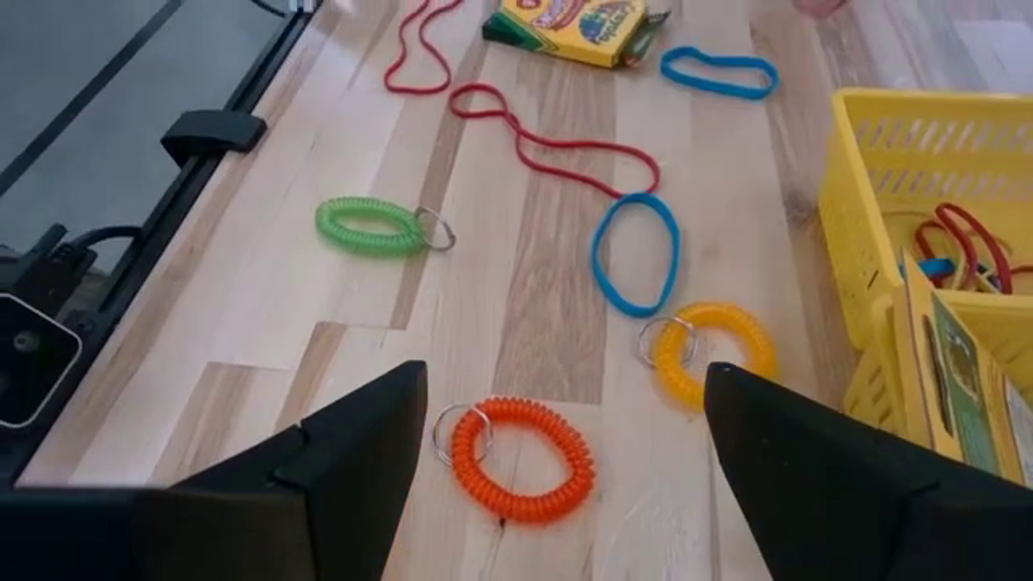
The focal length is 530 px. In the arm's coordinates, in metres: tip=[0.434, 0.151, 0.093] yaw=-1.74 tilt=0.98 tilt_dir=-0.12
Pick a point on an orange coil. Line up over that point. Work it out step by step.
Orange coil: at (539, 509)
Spot straight below the gripper: (563, 503)
Gap right in the picture ≈ -0.009 m
Gap up in the picture ≈ -0.003 m
Picture right, in the arm's axes = (cos(yaw), sin(yaw)) = (cos(-1.74), sin(-1.74)) = (-0.168, -0.986)
Picture up, in the arm's axes = (-sin(yaw), cos(yaw)) = (0.986, -0.168)
Move = gap right × picture right + gap up × picture up = -0.009 × (-0.168, -0.986) + (-0.003) × (0.986, -0.168) = (-0.001, 0.009) m
New position = tip + move = (0.434, 0.151) + (-0.001, 0.009) = (0.433, 0.160) m
Distance to move = √((-0.001)² + 0.009²) = 0.009 m
Already lined up (within 0.02 m)? 0.009 < 0.02, so yes
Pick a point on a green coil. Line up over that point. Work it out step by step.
Green coil: at (367, 208)
Spot straight below the gripper: (563, 503)
Gap right in the picture ≈ -0.096 m
Gap up in the picture ≈ 0.146 m
Picture right, in the arm's axes = (cos(yaw), sin(yaw)) = (cos(-1.74), sin(-1.74)) = (-0.168, -0.986)
Picture up, in the arm's axes = (-sin(yaw), cos(yaw)) = (0.986, -0.168)
Move = gap right × picture right + gap up × picture up = -0.096 × (-0.168, -0.986) + 0.146 × (0.986, -0.168) = (0.160, 0.070) m
New position = tip + move = (0.434, 0.151) + (0.160, 0.070) = (0.594, 0.221) m
Distance to move = √(0.160² + 0.070²) = 0.175 m
Already lined up (within 0.02 m)? 0.175 ≥ 0.02, so no
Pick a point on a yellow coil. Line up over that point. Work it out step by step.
Yellow coil: at (722, 315)
Spot straight below the gripper: (563, 503)
Gap right in the picture ≈ 0.073 m
Gap up in the picture ≈ 0.077 m
Picture right, in the arm's axes = (cos(yaw), sin(yaw)) = (cos(-1.74), sin(-1.74)) = (-0.168, -0.986)
Picture up, in the arm's axes = (-sin(yaw), cos(yaw)) = (0.986, -0.168)
Move = gap right × picture right + gap up × picture up = 0.073 × (-0.168, -0.986) + 0.077 × (0.986, -0.168) = (0.064, -0.085) m
New position = tip + move = (0.434, 0.151) + (0.064, -0.085) = (0.498, 0.066) m
Distance to move = √(0.064² + (-0.085)²) = 0.106 m
Already lined up (within 0.02 m)? 0.106 ≥ 0.02, so no
